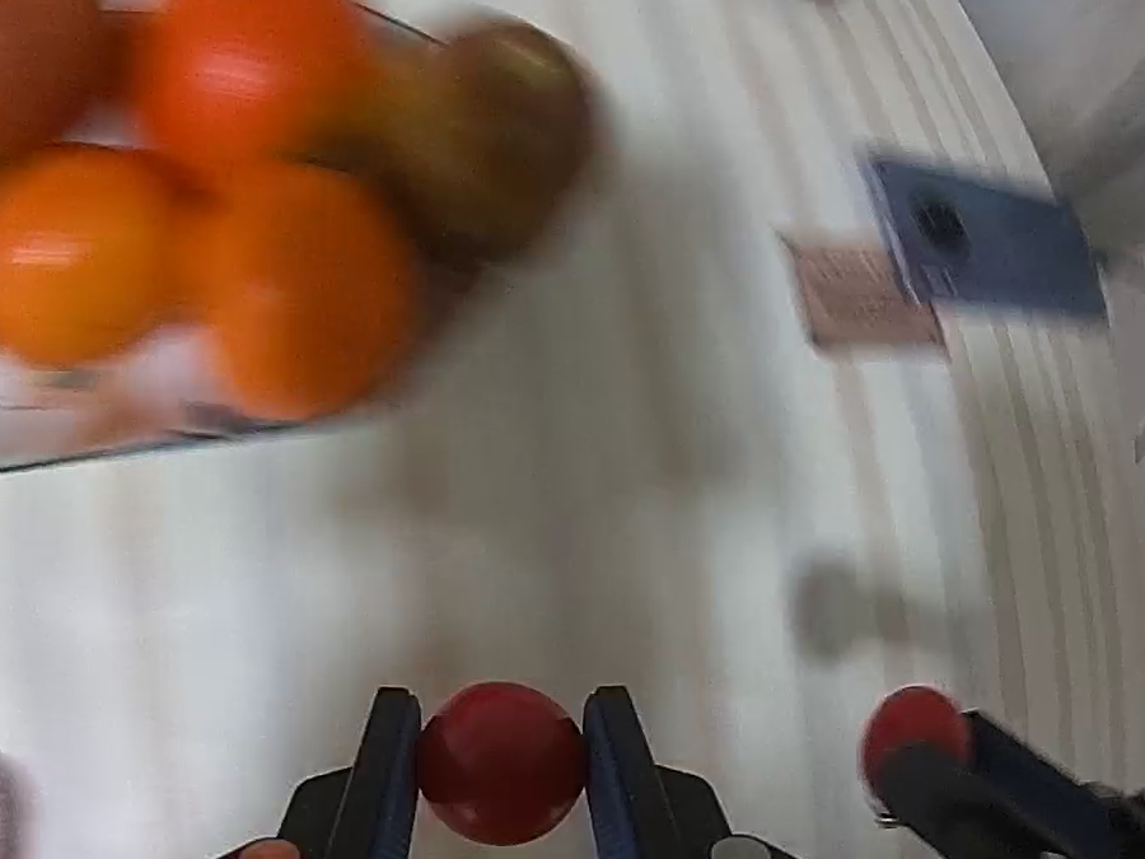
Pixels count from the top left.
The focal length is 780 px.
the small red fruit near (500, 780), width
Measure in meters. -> 0.026 meters
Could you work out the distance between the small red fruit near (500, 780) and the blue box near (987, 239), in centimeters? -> 35.2 centimeters
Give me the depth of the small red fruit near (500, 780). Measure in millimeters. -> 114 millimeters
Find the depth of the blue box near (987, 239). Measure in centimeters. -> 30.9 centimeters
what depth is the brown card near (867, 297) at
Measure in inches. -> 11.4 inches
